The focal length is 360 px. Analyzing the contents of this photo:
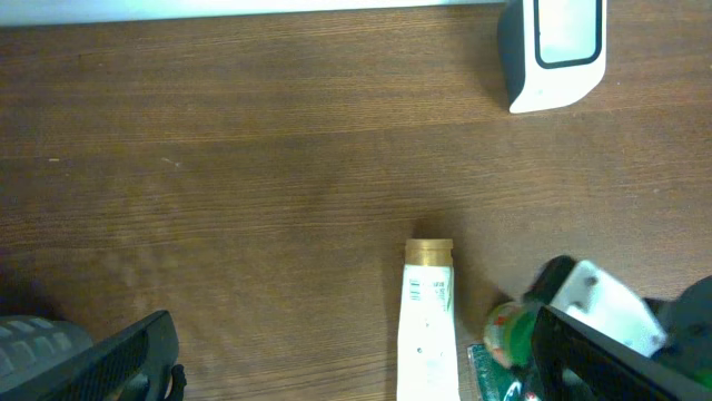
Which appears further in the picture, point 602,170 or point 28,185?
point 602,170

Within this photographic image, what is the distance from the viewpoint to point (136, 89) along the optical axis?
398mm

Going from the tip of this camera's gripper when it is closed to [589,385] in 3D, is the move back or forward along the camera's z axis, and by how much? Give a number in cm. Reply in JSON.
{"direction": "back", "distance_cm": 2.2}

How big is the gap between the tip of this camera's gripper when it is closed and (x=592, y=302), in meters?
0.199

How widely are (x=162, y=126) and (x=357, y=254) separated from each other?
25.6 centimetres

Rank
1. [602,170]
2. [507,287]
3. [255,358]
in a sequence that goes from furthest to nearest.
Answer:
[602,170] > [507,287] > [255,358]

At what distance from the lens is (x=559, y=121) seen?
429 mm

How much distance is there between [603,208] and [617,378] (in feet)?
1.401

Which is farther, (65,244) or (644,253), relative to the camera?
(644,253)

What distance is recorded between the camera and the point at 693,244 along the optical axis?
0.421 meters

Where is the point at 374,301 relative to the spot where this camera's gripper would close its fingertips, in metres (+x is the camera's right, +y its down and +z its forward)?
(0.019, 0.073, 0.291)

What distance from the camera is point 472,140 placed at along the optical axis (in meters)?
0.418

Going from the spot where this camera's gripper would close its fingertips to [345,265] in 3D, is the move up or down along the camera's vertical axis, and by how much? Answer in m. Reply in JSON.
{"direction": "down", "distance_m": 0.035}

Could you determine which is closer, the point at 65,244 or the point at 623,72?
the point at 65,244

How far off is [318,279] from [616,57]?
1.489ft

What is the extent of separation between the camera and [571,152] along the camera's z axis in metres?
0.425

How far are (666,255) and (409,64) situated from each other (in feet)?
1.228

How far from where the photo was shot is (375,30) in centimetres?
42.7

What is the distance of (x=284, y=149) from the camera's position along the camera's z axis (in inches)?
15.79

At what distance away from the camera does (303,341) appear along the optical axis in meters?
0.376

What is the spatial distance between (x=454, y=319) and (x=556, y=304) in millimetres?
172

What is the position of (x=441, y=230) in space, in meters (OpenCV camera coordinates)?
(0.093, 0.032, 0.402)

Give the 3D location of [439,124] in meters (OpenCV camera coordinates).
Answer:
(0.095, -0.089, 0.418)

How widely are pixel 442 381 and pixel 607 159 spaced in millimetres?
322

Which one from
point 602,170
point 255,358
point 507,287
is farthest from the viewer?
point 602,170

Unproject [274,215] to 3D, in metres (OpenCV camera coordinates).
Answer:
(-0.090, 0.015, 0.391)

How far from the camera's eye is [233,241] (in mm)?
384
